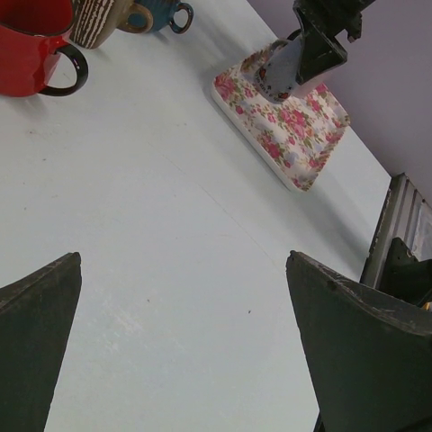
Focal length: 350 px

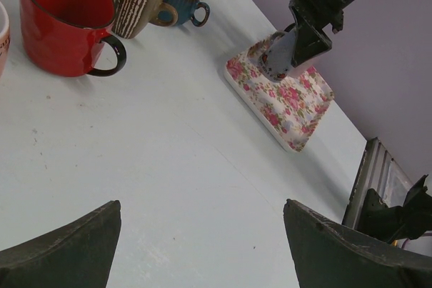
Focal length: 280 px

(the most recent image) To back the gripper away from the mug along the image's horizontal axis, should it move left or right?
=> right
